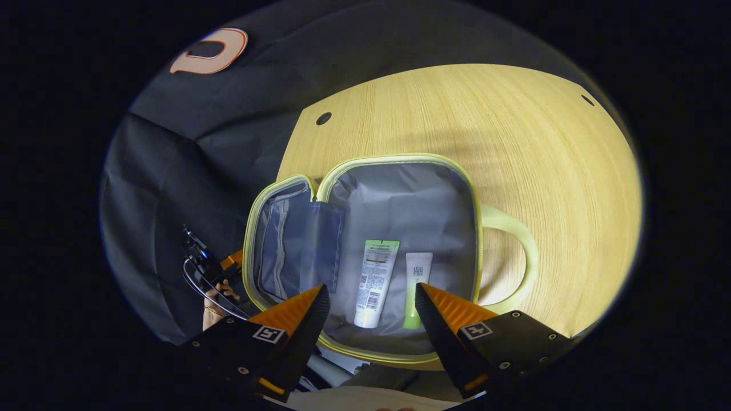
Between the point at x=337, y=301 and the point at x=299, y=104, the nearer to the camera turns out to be the point at x=337, y=301.
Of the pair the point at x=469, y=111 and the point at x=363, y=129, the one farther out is the point at x=363, y=129.
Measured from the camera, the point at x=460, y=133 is 27.6 centimetres away.
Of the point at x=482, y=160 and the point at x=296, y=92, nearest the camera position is the point at x=482, y=160.
